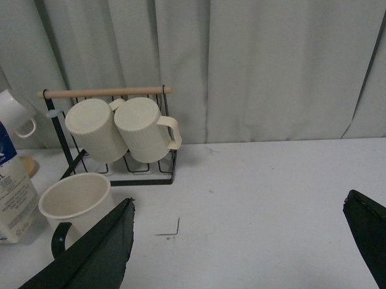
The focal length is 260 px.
From fingertips to the cup located at (x=76, y=204), what's the distance? [cm] No need to be exact. -> Approx. 38 cm.
